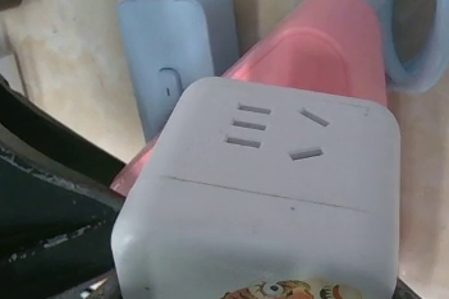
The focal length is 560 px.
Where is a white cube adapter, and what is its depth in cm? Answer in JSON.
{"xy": [264, 237], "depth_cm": 10.4}
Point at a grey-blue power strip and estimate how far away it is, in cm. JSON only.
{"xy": [174, 51], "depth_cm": 22.7}
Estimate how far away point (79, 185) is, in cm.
19.4
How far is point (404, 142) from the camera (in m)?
0.235
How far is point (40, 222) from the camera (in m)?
0.196
